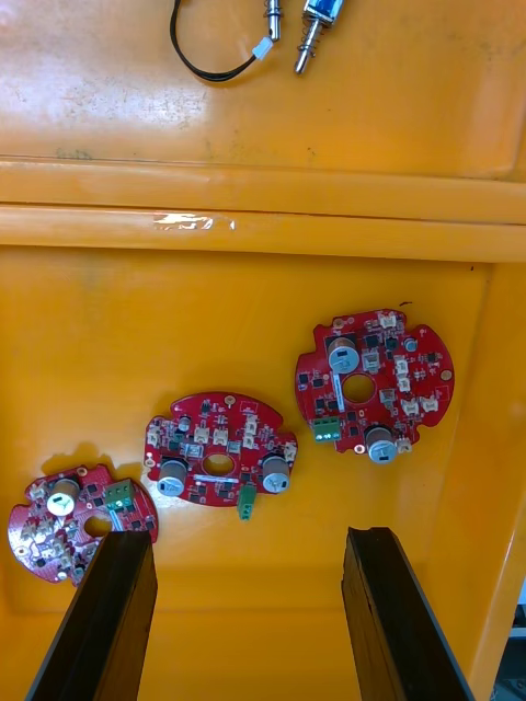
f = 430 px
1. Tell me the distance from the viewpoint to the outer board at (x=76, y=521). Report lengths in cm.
That's 27.4 centimetres.
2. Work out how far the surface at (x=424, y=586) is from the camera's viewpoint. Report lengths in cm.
Somewhere near 31.6 centimetres.
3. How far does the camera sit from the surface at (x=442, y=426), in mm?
Looks like 275 millimetres.
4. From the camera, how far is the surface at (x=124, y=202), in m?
About 0.162 metres.
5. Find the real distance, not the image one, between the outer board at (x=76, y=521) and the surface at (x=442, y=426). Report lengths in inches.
roughly 9.6 inches
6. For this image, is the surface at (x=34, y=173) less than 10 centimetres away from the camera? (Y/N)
N
